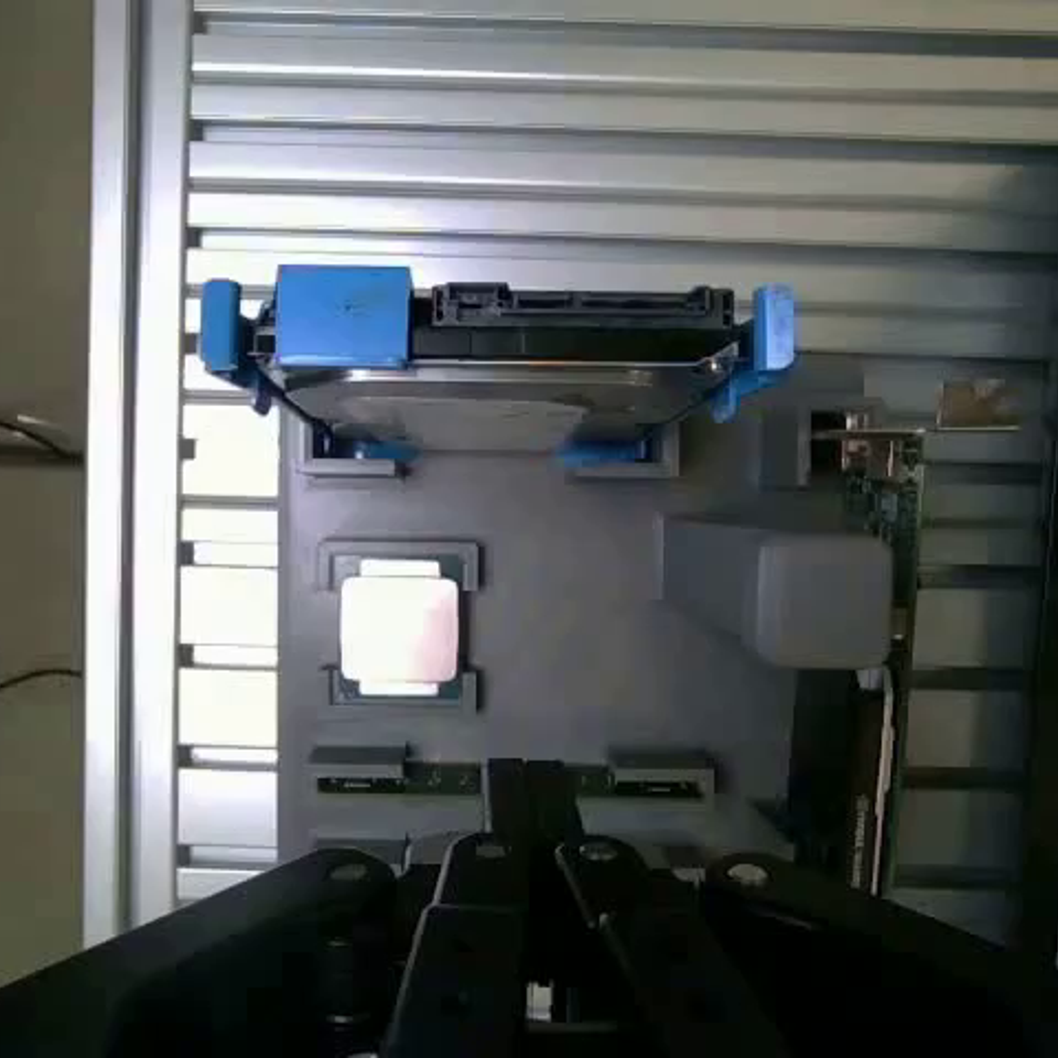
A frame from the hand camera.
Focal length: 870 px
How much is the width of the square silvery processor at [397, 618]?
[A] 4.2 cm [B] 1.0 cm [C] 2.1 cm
A
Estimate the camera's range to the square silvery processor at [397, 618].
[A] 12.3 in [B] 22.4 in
A
